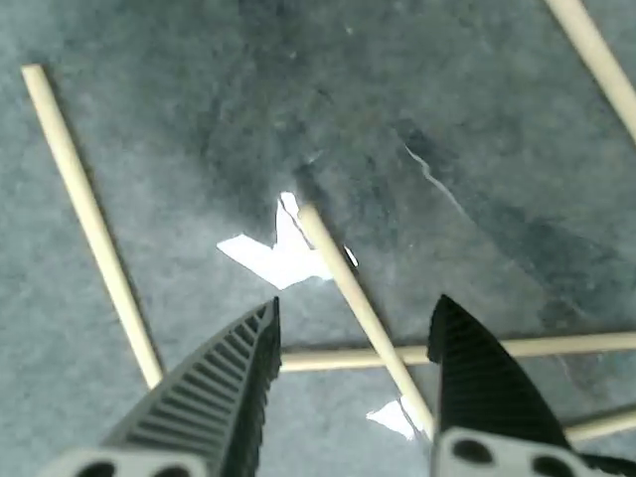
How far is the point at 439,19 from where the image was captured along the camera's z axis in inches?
4.36

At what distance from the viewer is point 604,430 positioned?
19.0cm

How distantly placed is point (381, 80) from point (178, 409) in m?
0.091

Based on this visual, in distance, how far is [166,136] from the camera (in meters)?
0.119

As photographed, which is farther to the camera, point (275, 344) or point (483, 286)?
point (483, 286)

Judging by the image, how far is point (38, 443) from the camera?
171 millimetres

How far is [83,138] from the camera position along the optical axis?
0.388 ft

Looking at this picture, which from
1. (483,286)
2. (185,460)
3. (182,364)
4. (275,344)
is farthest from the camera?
(483,286)

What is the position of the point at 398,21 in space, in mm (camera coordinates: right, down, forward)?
(20, -53, 110)

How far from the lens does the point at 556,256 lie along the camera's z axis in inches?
5.82

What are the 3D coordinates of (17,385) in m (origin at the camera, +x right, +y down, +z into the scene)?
(-0.104, 0.051, 0.157)

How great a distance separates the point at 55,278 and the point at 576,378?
0.191m

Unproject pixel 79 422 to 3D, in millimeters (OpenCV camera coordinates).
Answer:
(-88, 68, 167)

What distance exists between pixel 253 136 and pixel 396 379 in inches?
4.08

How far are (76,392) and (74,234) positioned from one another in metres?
0.065

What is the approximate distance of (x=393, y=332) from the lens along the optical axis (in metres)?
0.158

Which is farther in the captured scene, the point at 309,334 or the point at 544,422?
the point at 309,334

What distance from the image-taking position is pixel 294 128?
12.1 centimetres

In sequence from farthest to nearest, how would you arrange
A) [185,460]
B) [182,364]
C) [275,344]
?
[275,344] > [182,364] > [185,460]

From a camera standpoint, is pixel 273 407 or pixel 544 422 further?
pixel 273 407

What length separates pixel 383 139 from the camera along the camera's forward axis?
0.407ft

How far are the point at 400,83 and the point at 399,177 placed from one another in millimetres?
26

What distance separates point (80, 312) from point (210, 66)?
0.088 m
